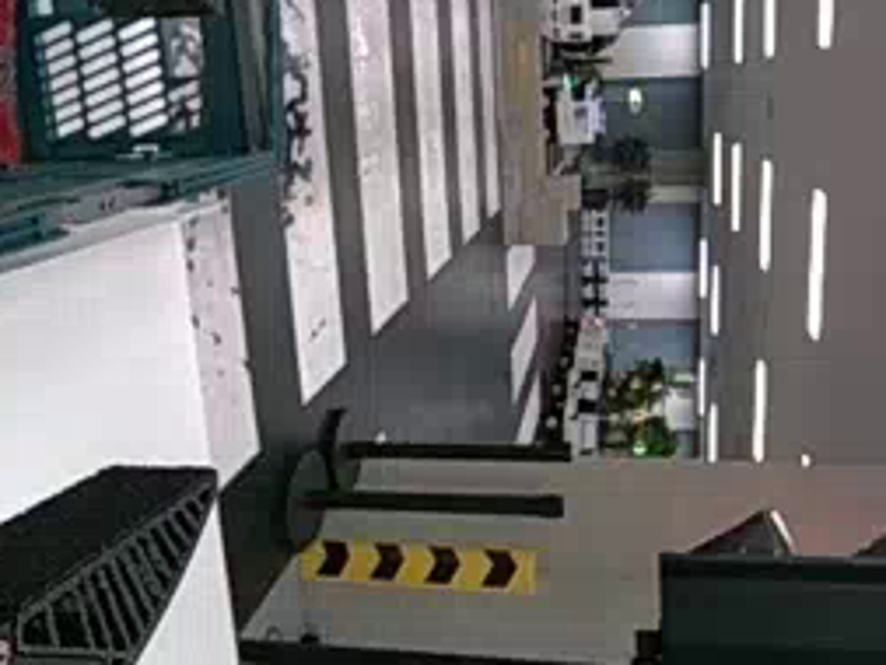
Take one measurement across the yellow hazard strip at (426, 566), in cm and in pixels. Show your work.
True size ≈ 76.4 cm
Edge pixels: (302, 559), (533, 573)
Size in pixels = √((533 − 302)² + (573 − 559)²) = 231 px
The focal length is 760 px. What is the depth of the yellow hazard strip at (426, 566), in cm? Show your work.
Depth = focal length × true size / size in pixels = 760 × 76.4 / 231 = 251.4 cm
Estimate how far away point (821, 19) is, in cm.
604.8
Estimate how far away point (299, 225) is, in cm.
254.4
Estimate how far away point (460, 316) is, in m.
4.941
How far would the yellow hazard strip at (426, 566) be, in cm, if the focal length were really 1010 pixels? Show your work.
Depth = focal length × true size / size in pixels = 1010 × 76.4 / 231 = 334.0 cm
